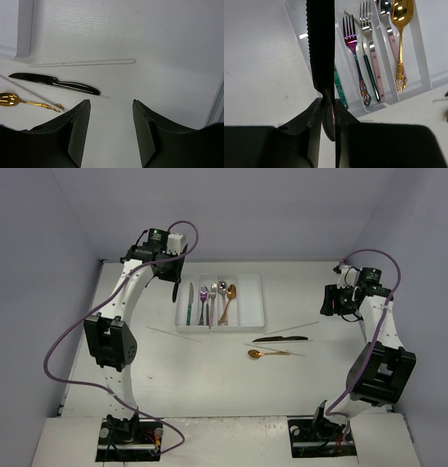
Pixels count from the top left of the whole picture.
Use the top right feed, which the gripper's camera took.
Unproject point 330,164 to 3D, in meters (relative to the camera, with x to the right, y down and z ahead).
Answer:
(-0.015, 0.212, 0.371)

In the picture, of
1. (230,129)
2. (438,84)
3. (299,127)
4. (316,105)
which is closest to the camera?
(230,129)

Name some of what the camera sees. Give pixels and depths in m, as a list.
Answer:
- pink-handled spoon (392,43): 0.308 m
- serrated black knife (321,43): 0.101 m
- ornate gold spoon (400,34): 0.311 m
- pink-handled fork (365,15): 0.291 m
- iridescent fork (356,57): 0.309 m

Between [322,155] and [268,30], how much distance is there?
320 mm

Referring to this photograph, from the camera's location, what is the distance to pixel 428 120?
37.5 centimetres

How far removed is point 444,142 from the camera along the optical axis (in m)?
0.395

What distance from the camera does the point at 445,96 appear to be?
36.4cm

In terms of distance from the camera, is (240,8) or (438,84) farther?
(438,84)

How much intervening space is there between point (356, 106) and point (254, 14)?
0.294 meters

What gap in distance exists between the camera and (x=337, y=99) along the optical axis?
14.1 cm

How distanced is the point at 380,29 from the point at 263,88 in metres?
0.281

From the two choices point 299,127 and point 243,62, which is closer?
point 299,127

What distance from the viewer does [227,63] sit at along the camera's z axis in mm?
293

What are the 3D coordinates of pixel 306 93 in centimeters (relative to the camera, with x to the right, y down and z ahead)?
(-6.7, 2.1, 32.4)

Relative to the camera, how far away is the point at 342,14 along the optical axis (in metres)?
0.290

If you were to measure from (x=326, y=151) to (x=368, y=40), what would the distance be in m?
0.287

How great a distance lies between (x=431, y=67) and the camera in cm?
34.2

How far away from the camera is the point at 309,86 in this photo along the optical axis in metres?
0.322
